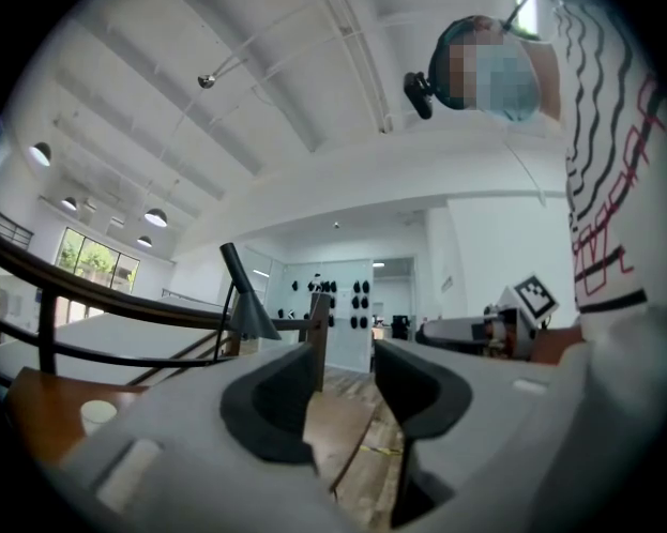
### Given the spot at pixel (335, 337) and the spot at pixel (313, 158), return the one farther from the camera.
spot at pixel (335, 337)

### Given the spot at pixel (353, 292) and the spot at pixel (227, 318), return the one farther from the camera.
spot at pixel (353, 292)

### Given the spot at pixel (357, 299) and the spot at pixel (298, 189), return the one farther from the camera.
spot at pixel (357, 299)

### Can you tell how far the spot at pixel (336, 123) is from the camera? Answer in metres. A rough figure will do.
1.9

